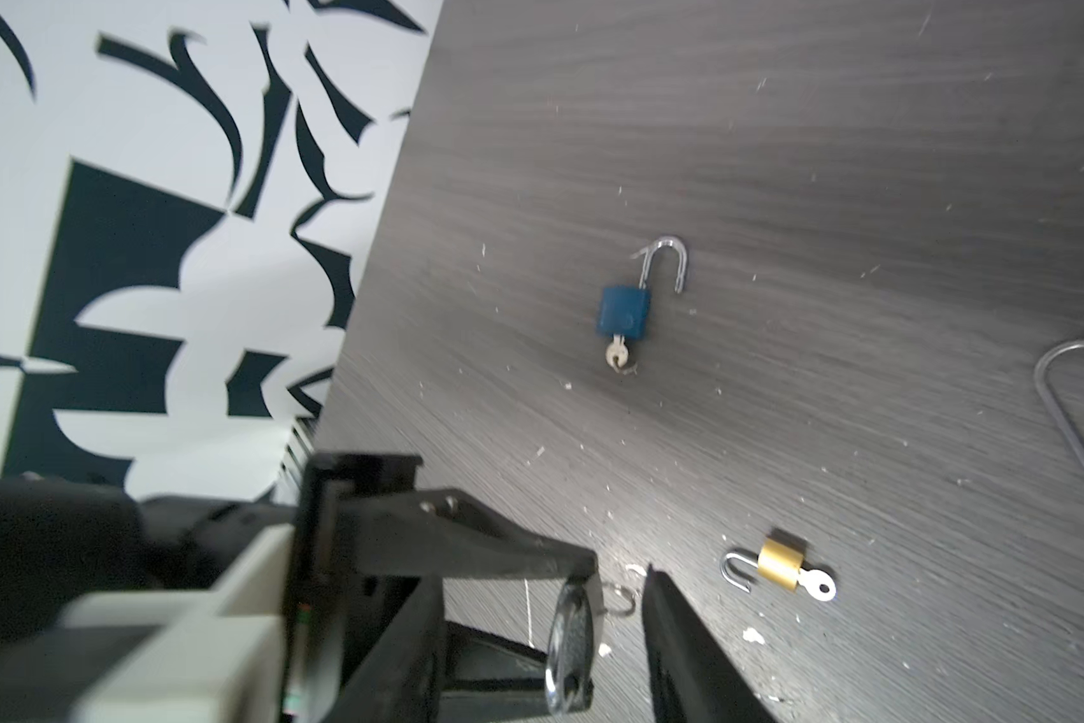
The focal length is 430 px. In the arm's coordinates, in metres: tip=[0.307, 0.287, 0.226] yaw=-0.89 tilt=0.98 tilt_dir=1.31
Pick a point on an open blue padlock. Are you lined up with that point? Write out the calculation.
Open blue padlock: at (624, 311)
Going straight down, the gripper lands at: (779, 519)
Gap right in the picture: about -0.082 m
Gap up in the picture: about 0.133 m
Picture right, in the arm's axes = (cos(yaw), sin(yaw)) = (cos(-0.89), sin(-0.89)) = (0.629, -0.777)
Picture up, in the arm's axes = (-sin(yaw), cos(yaw)) = (0.777, 0.629)
Move = gap right * picture right + gap up * picture up = -0.082 * (0.629, -0.777) + 0.133 * (0.777, 0.629) = (0.052, 0.147) m
Target = tip + move = (0.307, 0.287) + (0.052, 0.147) = (0.359, 0.434) m
Length of the move = sqrt(0.052^2 + 0.147^2) = 0.156 m
Lined up (within 0.02 m)? 0.156 >= 0.02, so no
